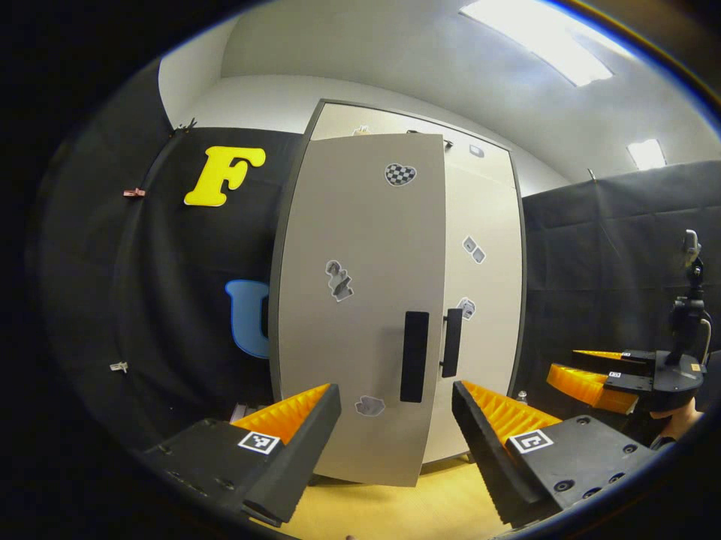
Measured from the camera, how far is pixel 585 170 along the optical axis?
181.8cm

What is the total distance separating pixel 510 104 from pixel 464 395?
106.61 inches

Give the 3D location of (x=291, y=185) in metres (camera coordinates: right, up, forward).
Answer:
(-0.130, 0.171, 0.399)

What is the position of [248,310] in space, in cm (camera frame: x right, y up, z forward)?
(-41.5, -16.6, 80.7)

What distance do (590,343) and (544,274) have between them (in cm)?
53.8

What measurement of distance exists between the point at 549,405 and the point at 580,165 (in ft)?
10.272

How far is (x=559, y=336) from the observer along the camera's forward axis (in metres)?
0.900

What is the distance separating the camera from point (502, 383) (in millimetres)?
428

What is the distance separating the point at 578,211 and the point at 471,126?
5.292 feet

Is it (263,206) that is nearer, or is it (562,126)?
(263,206)

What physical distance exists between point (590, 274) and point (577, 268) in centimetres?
9.1

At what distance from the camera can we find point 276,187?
88.8 centimetres

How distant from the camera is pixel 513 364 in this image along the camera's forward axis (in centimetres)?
44.2

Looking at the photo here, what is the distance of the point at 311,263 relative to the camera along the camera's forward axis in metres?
0.359

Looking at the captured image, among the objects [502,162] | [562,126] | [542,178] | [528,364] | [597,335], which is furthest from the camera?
[542,178]

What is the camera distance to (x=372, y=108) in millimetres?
490

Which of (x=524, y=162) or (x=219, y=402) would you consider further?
(x=524, y=162)

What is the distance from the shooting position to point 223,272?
78.9cm

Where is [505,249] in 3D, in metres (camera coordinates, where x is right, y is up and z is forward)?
(0.328, 0.056, 0.473)

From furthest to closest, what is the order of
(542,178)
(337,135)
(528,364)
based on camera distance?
(542,178) → (528,364) → (337,135)

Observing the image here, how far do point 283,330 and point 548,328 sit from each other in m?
1.316

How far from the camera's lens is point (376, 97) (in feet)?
5.316

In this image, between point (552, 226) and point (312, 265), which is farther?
point (552, 226)
